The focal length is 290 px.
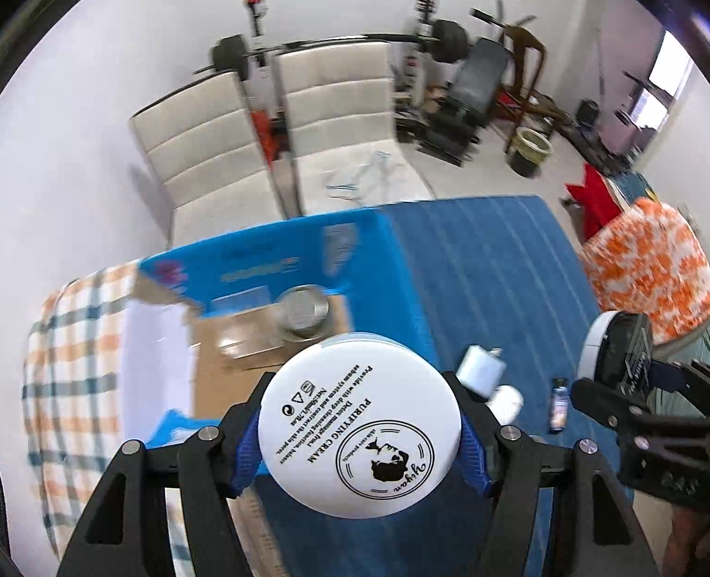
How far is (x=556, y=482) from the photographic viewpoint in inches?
2.06

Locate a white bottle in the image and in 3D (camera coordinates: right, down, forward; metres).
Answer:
(481,370), at (0.155, 0.099, 0.314)

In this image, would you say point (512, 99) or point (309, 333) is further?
point (512, 99)

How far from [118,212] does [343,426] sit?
3.596ft

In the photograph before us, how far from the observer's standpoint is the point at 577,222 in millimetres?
1371

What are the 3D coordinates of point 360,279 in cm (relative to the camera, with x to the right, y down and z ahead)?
(0.6, -1.1, 34.8)

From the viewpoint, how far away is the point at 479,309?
0.375 m

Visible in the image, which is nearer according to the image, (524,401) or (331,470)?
(331,470)

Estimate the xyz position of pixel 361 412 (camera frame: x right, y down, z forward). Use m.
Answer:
(0.002, 0.036, 0.077)

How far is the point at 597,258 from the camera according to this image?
61.5 centimetres

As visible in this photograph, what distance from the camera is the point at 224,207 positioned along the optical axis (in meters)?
0.888

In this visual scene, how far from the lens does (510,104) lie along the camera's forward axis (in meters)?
1.460

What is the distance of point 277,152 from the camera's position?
1.599m

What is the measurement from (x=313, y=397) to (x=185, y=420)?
0.336 metres

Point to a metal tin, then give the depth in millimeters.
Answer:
[304,312], 315 millimeters

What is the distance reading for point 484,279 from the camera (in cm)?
39.6

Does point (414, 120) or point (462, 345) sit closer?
point (462, 345)

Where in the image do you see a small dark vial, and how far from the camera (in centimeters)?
[559,405], 30.1 centimeters

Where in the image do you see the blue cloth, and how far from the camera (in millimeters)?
(486, 272), 401 millimeters

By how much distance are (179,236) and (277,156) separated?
975 mm

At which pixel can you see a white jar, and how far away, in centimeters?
[360, 426], 7.6 centimeters

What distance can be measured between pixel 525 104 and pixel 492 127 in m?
0.531

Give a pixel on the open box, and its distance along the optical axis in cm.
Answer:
(262, 268), 34.4 cm
